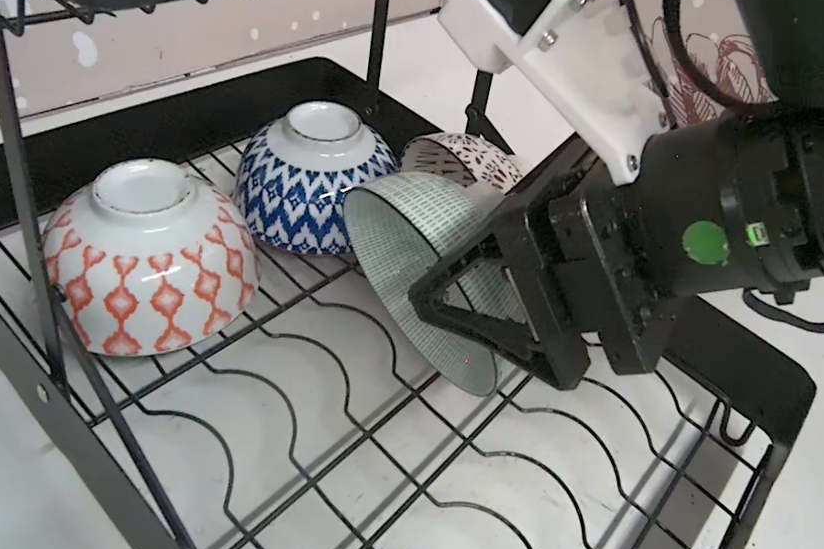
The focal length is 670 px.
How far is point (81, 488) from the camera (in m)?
0.310
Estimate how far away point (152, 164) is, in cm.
36.5
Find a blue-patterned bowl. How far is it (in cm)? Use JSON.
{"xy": [314, 152], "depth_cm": 41.6}
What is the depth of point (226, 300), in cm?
35.9
